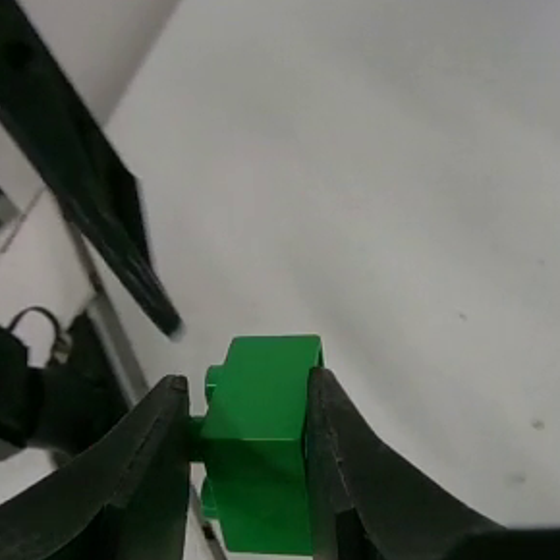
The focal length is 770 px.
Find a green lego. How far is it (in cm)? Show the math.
Pixel: (250, 433)
Opposite edges: (250, 550), (261, 336)
Span in the image = sqrt((261 - 250)**2 + (550 - 336)**2) = 214 px
Physical span ~ 4.2 cm
Depth = focal length * physical span / span in the image = 770 * 4.2 / 214 = 15.1 cm
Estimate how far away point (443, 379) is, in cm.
39.4
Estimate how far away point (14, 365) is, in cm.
54.1
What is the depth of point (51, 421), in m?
0.566
